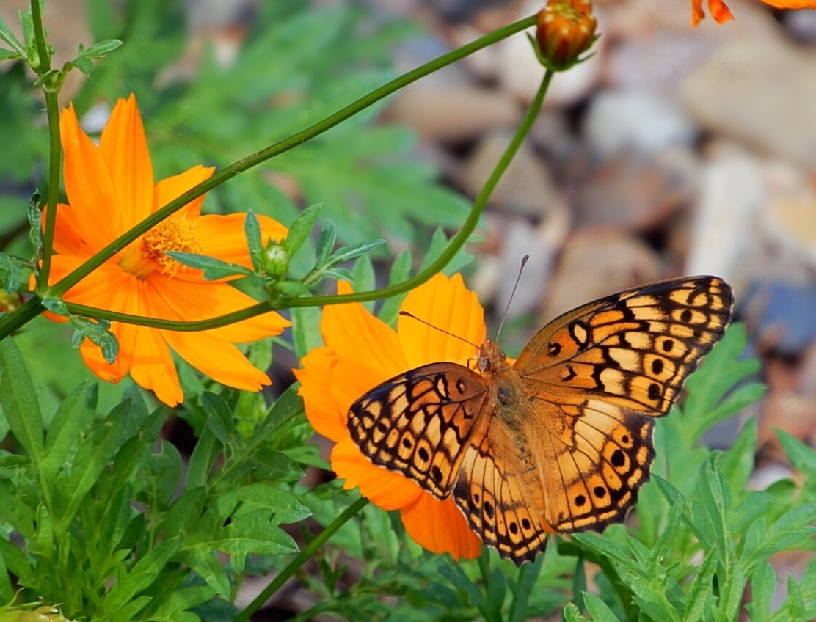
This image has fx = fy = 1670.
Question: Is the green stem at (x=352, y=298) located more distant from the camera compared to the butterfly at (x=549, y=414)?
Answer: nope

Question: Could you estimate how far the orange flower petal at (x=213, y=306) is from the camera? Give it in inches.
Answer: 10.4

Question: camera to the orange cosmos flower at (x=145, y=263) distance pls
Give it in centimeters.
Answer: 26.4

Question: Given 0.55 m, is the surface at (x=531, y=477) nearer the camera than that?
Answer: yep

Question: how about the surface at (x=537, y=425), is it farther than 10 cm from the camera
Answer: yep

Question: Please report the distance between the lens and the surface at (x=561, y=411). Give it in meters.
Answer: 0.279

